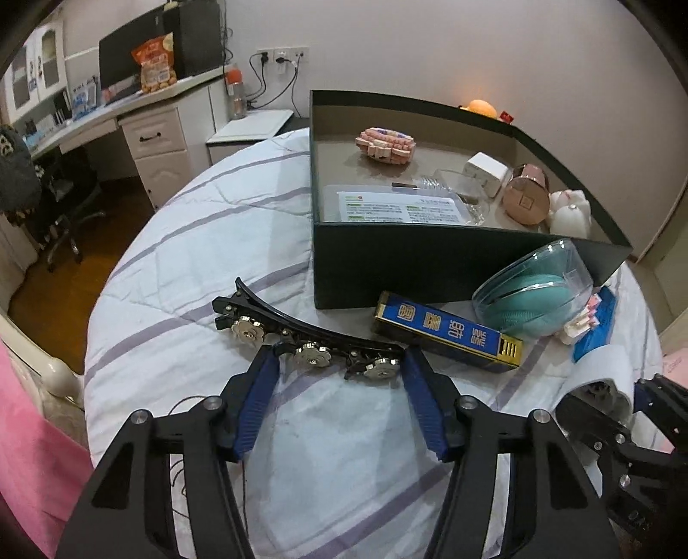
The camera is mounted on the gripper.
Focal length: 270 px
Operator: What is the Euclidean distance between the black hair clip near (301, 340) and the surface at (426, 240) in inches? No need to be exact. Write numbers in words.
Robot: three inches
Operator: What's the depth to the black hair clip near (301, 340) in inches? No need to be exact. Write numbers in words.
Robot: four inches
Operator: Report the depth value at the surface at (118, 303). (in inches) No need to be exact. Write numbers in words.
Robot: five inches
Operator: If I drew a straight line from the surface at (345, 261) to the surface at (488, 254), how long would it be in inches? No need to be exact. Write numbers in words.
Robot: three inches
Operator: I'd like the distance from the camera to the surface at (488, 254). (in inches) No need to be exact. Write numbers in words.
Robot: four inches
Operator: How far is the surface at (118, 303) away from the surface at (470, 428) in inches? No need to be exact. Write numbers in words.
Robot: seven inches
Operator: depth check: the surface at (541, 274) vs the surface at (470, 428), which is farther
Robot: the surface at (541, 274)
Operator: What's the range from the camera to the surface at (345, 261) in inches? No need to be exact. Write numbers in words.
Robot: four inches
